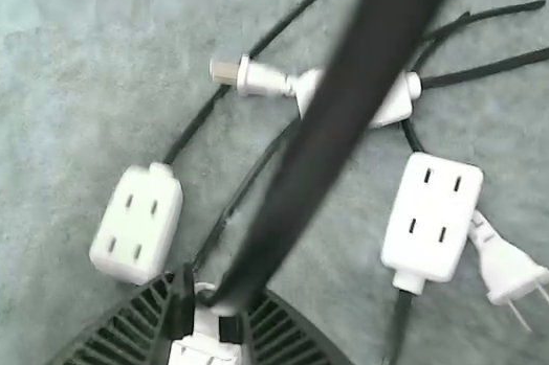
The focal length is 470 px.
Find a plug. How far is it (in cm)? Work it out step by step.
Location: (505, 269)
Endpoints: (486, 294), (522, 252)
Span in the image = sqrt((522 - 486)^2 + (294 - 252)^2) = 55 px
Actual span: about 2.4 cm
Depth = focal length * actual span / span in the image = 470 * 2.4 / 55 = 20.5 cm
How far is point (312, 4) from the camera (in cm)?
26.8
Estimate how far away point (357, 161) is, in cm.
23.1
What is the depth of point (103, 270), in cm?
21.4
